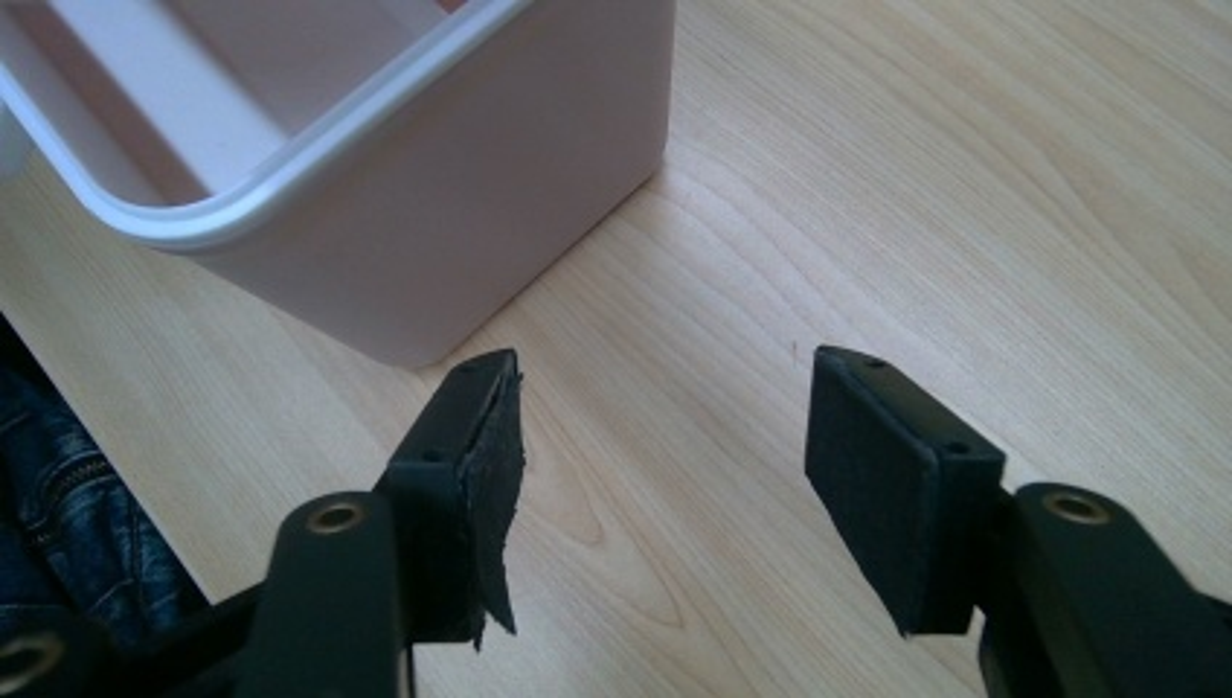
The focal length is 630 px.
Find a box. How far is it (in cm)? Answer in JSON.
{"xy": [370, 152], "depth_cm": 12.7}
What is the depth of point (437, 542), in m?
0.073
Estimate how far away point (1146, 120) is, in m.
0.250
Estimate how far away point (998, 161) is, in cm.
25.0
